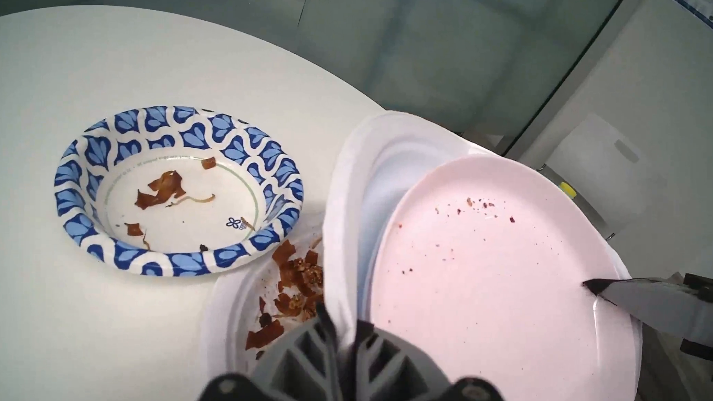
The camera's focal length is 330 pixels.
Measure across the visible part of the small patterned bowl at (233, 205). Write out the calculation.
True size ≈ 17.6 cm
Opposite edges: (54, 190), (302, 190)
Size in pixels = 302 − 54 = 248 px
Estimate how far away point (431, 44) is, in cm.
96.2
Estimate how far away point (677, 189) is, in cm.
115.3
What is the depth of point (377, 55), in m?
0.91
